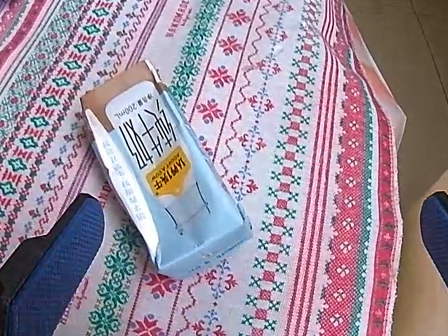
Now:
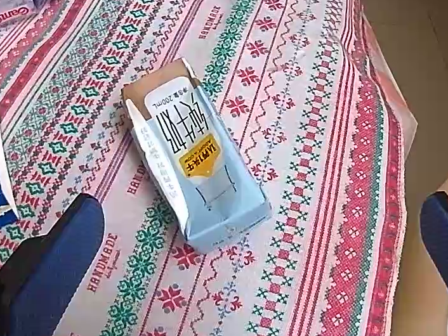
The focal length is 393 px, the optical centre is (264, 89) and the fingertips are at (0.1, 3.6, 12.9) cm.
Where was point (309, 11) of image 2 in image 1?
[287, 1]
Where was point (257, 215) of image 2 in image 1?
[235, 237]
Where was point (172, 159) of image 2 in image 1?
[137, 176]
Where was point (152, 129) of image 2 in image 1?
[115, 142]
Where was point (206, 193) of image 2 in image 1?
[177, 214]
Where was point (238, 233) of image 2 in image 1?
[215, 258]
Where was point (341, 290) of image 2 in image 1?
[335, 312]
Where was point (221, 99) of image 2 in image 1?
[192, 104]
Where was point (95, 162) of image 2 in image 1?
[57, 180]
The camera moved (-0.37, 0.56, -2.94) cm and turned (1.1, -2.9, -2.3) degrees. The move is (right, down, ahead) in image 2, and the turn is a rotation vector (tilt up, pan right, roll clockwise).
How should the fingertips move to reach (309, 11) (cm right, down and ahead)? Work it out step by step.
Match in image 1: (287, 1)
Lens distortion: small
Corrected for the turn = (287, 1) rotated by (-1.1, 2.9, 2.3) degrees = (310, 10)
Disparity in x = 310 − 309 = 1 px, too small to triangulate
Depth ≈ 35.1 cm
Right of the camera ≈ 4.1 cm
Down from the camera ≈ -7.2 cm
Offset = (right, down, depth) − fingertips = (4.1, -7.2, 35.1) − (0.1, 3.6, 12.9) = (4.0, -10.8, 22.2) cm
Between the fingers? no
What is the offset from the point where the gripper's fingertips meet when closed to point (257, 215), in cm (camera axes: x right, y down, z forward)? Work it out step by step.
Match in image 1: (235, 237)
Lens distortion: too large to triangulate
Depth ≈ 20.8 cm
Right of the camera ≈ -0.4 cm
Down from the camera ≈ 6.9 cm
Offset = (right, down, depth) − fingertips = (-0.4, 6.9, 20.8) − (0.1, 3.6, 12.9) = (-0.5, 3.3, 7.9) cm
Between the fingers? no
